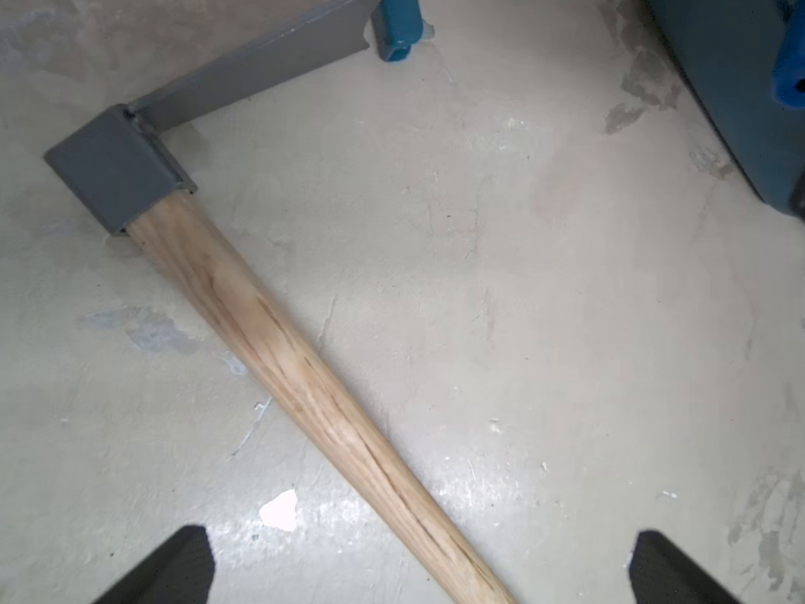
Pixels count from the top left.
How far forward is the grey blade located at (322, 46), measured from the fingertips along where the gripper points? approx. 0.136 metres
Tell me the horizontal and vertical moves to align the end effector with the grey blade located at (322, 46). left 0.042 metres; up 0.095 metres
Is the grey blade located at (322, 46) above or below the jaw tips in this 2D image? above
